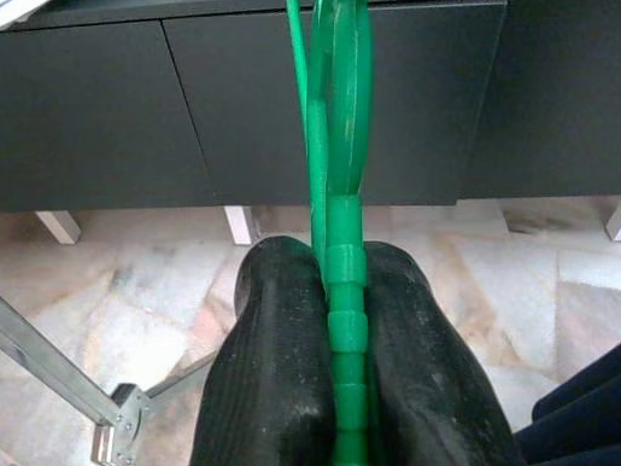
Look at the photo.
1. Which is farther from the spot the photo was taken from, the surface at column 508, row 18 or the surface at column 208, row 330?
the surface at column 208, row 330
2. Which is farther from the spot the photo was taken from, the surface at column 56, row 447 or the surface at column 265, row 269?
the surface at column 56, row 447
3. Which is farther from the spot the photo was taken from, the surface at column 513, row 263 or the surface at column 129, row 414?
the surface at column 513, row 263
